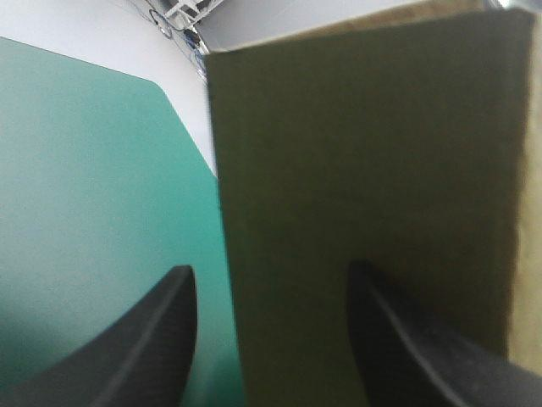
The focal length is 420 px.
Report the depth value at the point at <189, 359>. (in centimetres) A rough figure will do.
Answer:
Approx. 11cm
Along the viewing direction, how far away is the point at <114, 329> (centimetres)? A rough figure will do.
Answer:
Approx. 8cm
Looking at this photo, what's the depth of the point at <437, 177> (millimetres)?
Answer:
Approx. 101mm
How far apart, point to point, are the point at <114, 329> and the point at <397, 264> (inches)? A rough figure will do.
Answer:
Approx. 3in
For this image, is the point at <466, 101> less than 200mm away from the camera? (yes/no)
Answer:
Yes
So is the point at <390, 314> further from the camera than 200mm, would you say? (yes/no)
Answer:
No
